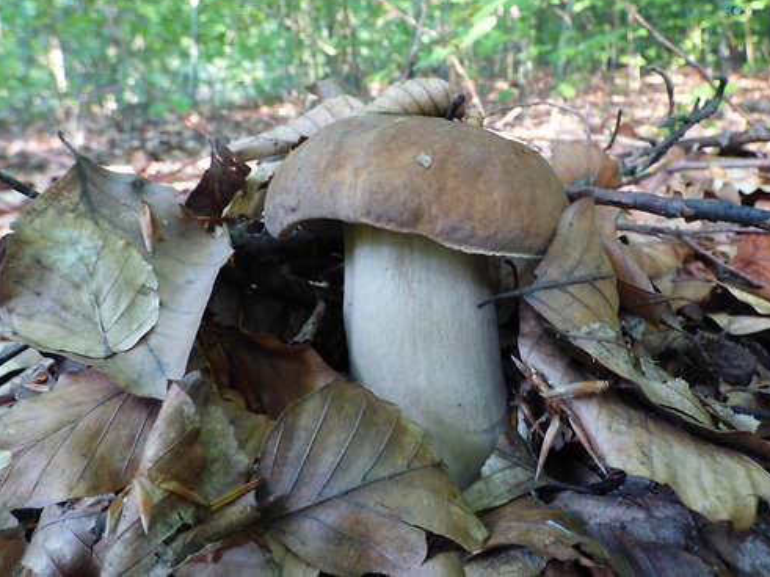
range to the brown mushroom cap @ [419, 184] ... 170 mm
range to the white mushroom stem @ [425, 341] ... 198 mm
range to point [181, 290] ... 176 mm
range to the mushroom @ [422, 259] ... 197 mm
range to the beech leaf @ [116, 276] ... 175 mm
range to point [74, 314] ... 170 mm
